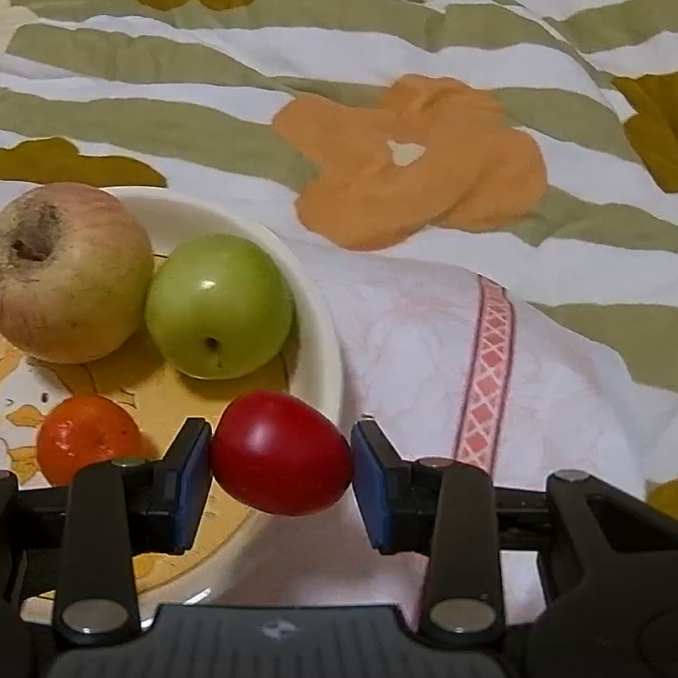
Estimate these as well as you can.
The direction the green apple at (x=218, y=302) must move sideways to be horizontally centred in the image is right.
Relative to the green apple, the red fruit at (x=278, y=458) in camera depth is closer.
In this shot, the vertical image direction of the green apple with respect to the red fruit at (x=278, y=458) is up.
